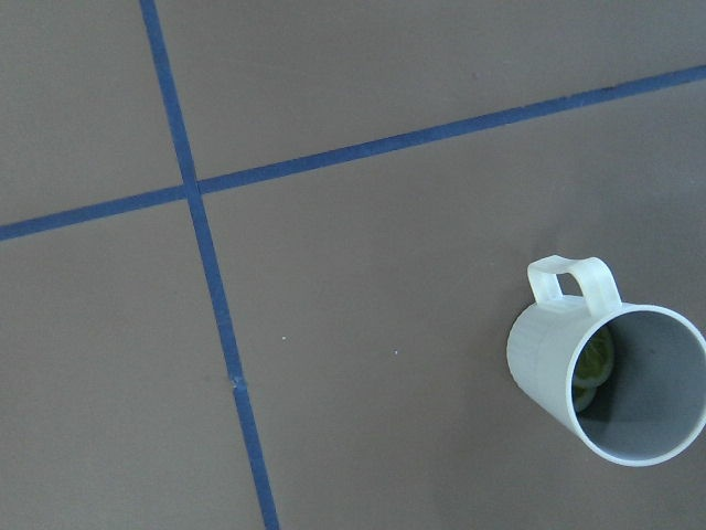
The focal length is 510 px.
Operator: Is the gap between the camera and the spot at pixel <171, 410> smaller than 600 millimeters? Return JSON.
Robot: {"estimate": true}
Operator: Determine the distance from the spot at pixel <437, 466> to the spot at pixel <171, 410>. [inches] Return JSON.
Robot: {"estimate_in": 7.5}
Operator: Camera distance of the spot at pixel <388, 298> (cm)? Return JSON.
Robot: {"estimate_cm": 35.9}
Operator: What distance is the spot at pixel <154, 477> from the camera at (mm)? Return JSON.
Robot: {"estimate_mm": 351}
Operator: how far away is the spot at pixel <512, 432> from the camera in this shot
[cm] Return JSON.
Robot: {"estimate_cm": 36.8}
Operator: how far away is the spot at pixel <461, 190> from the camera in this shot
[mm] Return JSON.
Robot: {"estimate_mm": 360}
